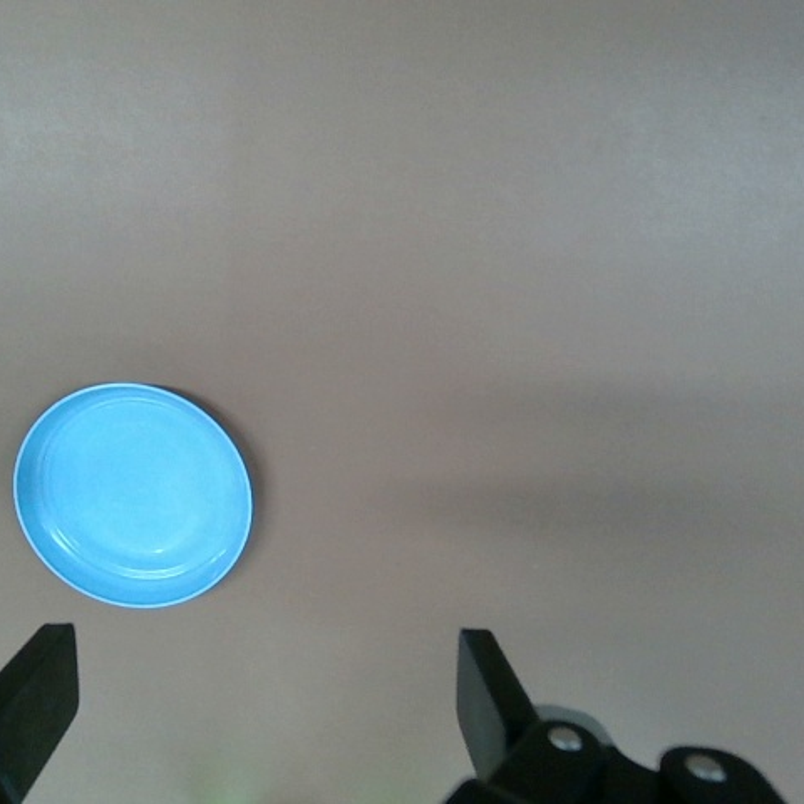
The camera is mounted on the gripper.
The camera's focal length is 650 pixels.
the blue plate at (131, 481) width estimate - 19.7 cm.
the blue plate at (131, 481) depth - 54.7 cm.
